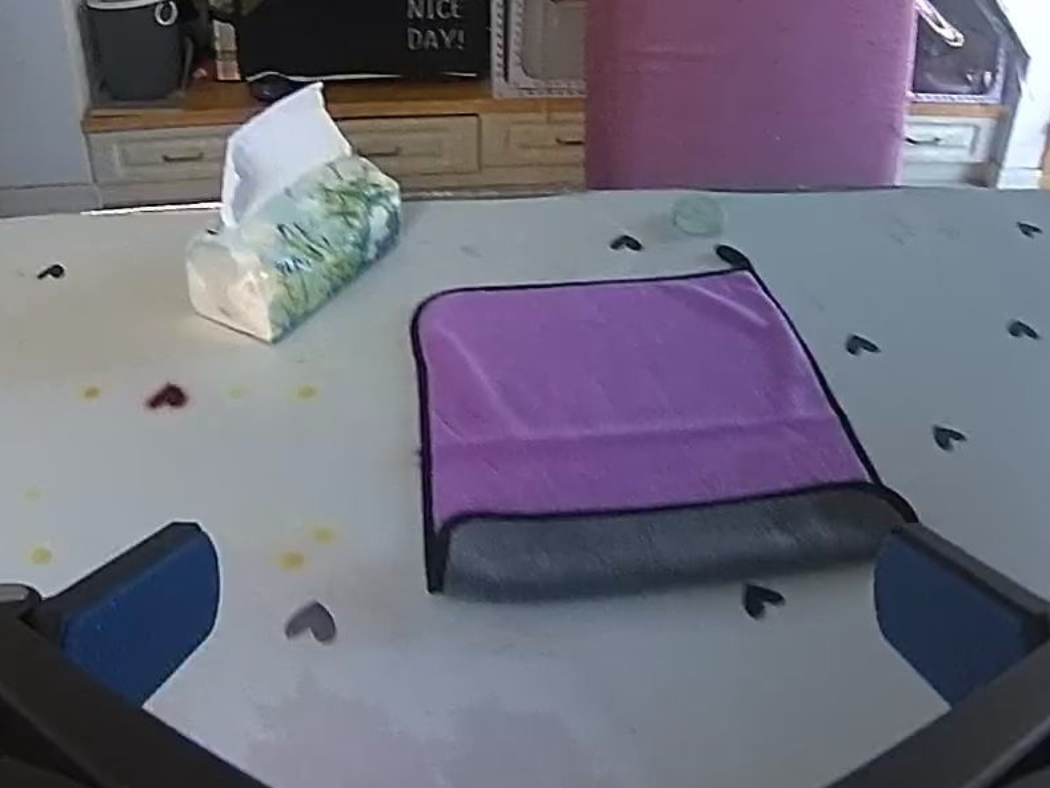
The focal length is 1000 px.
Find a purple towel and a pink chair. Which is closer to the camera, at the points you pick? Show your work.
Purple towel: at (628, 395), depth ~ 67.8 cm
Pink chair: at (750, 55), depth ~ 204.2 cm
Depths: 67.8 < 204.2
Closer: purple towel
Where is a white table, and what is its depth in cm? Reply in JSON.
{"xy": [15, 463], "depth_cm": 59.2}
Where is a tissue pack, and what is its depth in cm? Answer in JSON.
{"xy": [296, 247], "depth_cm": 71.2}
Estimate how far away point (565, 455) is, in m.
0.62
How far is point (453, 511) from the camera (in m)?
0.58
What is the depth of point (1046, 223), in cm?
92.0
